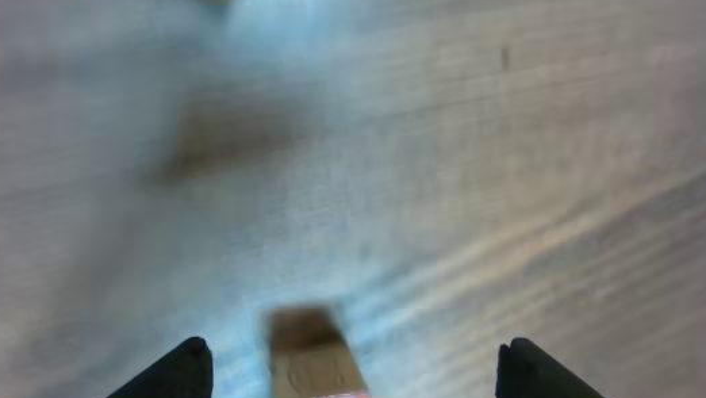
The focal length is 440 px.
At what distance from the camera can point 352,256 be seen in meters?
0.158

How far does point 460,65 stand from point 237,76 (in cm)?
7.5

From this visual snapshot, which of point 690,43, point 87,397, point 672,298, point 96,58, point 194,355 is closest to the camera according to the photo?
point 194,355

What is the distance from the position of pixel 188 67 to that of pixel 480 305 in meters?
0.138

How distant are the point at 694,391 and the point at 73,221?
0.949 ft

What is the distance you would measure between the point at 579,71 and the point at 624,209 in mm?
63

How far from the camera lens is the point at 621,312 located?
0.644ft

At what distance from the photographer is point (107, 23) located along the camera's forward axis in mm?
124

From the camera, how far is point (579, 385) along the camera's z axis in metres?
0.071

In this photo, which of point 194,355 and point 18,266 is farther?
point 18,266

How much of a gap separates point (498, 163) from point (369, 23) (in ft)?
0.226

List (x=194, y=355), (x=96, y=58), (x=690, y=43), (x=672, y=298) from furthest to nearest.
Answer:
(x=672, y=298) → (x=690, y=43) → (x=96, y=58) → (x=194, y=355)

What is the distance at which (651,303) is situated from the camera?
20.0cm

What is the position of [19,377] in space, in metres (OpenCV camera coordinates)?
(-0.107, 0.057, 0.139)

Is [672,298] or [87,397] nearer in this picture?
[87,397]

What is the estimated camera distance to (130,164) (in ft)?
0.438

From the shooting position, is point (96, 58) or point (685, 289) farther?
point (685, 289)

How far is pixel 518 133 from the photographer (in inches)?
6.44

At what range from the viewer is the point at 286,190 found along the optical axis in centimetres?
14.7

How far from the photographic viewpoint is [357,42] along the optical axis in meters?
0.142

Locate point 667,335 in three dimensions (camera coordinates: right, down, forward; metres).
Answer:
(0.150, 0.065, 0.207)

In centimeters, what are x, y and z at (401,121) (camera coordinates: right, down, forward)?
(1.6, -2.7, 15.2)

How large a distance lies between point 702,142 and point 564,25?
0.285 ft
